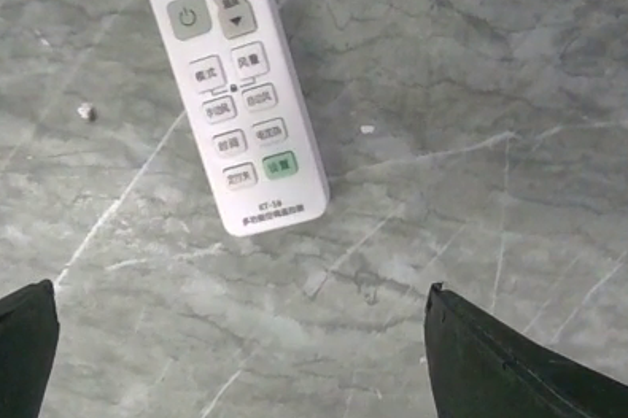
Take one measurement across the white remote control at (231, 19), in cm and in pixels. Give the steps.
Physical span ≈ 3.6 cm
Endpoints: (164, 41), (275, 6)
Span in the image = √((275 - 164)² + (41 - 6)²) = 116 px
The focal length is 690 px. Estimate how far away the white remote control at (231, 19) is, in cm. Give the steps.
Depth = focal length · physical span / span in the image = 690 · 3.6 / 116 = 21.4 cm
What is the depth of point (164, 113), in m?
0.240
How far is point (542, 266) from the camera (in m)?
0.233
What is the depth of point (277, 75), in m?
0.211
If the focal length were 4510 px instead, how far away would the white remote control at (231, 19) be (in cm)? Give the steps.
Depth = focal length · physical span / span in the image = 4510 · 3.6 / 116 = 140.0 cm
